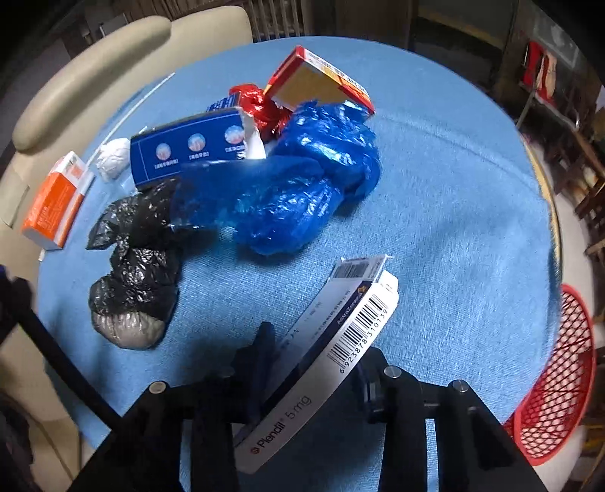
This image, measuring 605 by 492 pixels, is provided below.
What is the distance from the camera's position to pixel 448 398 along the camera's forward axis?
2.40 inches

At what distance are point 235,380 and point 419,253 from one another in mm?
102

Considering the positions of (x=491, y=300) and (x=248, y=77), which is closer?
(x=491, y=300)

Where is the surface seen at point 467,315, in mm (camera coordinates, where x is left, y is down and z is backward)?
(-81, 24, -94)

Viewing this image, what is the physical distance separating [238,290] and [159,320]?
5.1 centimetres

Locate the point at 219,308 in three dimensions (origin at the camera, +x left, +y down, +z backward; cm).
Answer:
(4.5, 2.2, -11.3)

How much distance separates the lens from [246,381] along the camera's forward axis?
0.07 m

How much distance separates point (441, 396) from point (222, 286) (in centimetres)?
11.3

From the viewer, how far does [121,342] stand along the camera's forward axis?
9.9cm

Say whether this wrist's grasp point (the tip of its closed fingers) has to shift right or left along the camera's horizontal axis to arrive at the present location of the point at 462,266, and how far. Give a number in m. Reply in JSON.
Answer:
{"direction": "right", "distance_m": 0.081}

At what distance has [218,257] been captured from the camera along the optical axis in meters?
0.12

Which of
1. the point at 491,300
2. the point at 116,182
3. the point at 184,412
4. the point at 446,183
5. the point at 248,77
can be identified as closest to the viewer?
the point at 184,412

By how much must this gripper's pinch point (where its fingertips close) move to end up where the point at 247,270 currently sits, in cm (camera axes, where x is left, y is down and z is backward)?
(3.2, -3.4, 1.0)

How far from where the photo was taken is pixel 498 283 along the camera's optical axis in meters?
0.10

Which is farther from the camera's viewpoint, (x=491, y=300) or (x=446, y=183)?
(x=446, y=183)

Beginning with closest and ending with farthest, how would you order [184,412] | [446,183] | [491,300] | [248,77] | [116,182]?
[184,412]
[491,300]
[446,183]
[116,182]
[248,77]

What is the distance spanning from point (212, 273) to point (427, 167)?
5.88 inches

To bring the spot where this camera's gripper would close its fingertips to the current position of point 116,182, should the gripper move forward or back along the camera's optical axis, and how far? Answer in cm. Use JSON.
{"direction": "forward", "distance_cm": 2.7}

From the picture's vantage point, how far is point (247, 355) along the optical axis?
0.09 m

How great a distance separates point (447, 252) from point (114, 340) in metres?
0.20

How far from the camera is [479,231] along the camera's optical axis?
108 millimetres

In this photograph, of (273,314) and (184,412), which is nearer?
(184,412)

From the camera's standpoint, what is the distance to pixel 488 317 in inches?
3.59

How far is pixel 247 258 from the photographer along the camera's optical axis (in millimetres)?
122

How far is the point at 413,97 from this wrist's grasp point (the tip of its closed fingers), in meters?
0.23

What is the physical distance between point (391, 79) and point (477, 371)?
275 millimetres

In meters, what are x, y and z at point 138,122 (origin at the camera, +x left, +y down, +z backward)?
(0.239, -0.204, -0.216)
